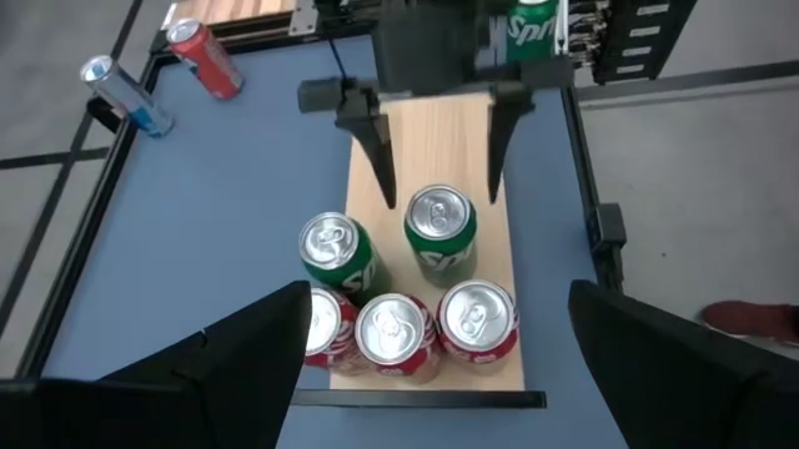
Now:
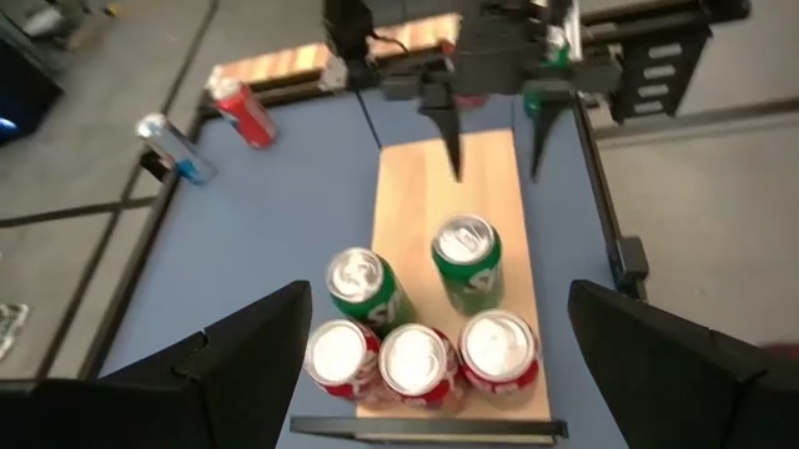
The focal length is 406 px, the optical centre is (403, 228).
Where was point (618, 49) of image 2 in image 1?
[605, 5]
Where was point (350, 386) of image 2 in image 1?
[324, 355]
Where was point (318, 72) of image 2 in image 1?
[288, 17]
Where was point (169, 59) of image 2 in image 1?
out of view
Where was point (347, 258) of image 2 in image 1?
[321, 224]
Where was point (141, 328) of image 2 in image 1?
[99, 291]
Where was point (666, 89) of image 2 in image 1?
[649, 51]
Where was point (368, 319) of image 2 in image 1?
[343, 286]
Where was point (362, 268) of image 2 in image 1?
[337, 234]
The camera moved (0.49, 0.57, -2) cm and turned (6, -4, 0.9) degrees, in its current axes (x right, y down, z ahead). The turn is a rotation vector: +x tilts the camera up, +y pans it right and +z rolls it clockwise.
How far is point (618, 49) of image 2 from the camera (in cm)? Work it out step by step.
In image 1: (605, 5)
Lens distortion: small
Without the rotation = (605, 5) rotated by (-6, 4, -0.9) degrees = (627, 47)
Shift in x = 627 - 618 = 9 px, too small to triangulate
Estimated depth ~ 69.7 cm
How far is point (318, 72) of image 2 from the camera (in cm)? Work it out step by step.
In image 1: (288, 17)
Lens distortion: small
Without the rotation = (288, 17) rotated by (-6, 4, -0.9) degrees = (320, 73)
Shift in x = 320 - 318 = 2 px, too small to triangulate
Estimated depth ~ 85.5 cm
